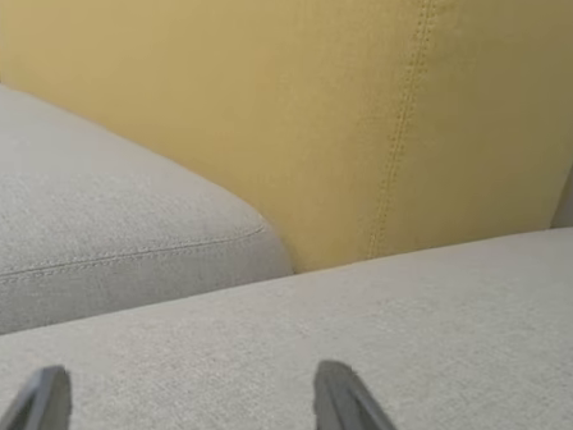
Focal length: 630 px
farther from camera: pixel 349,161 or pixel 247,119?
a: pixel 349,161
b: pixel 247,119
b
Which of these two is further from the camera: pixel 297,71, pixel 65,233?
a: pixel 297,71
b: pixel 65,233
a
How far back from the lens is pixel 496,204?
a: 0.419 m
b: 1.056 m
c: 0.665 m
c
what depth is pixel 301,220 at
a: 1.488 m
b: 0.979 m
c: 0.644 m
c
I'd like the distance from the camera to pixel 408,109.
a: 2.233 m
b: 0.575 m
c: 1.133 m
b
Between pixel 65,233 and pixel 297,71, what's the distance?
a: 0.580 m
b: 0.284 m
b
